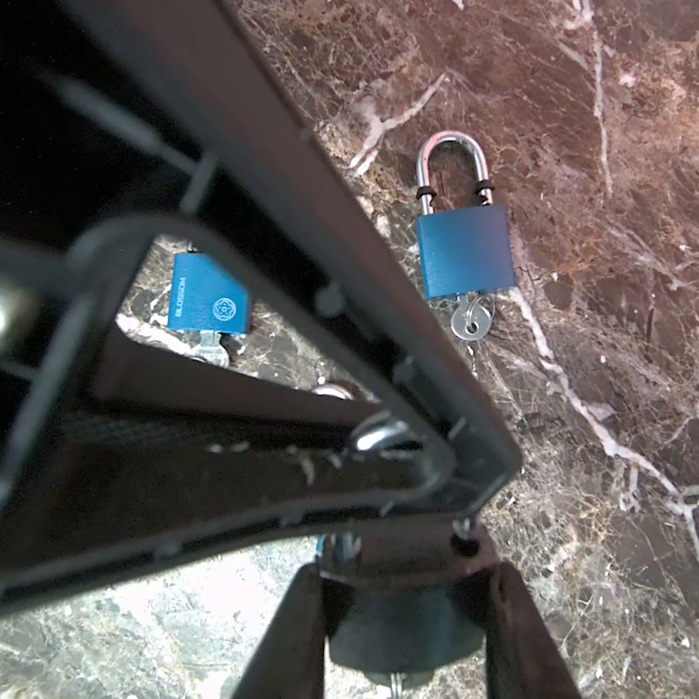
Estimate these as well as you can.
Prompt: Which side of the image centre has room free of the shackle, left or right?
Response: left

Prompt: If the photo were mistakenly rotated 180 degrees and then flipped top-to-bottom, which side of centre would the shackle be on, left or right?
Response: left

